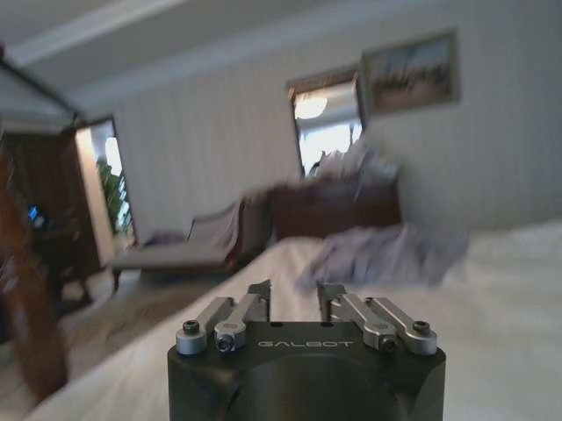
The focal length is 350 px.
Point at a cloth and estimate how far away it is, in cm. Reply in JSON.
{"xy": [400, 253], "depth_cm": 102.6}
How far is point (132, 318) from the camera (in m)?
2.811
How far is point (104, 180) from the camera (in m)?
5.277
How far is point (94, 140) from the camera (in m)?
4.870
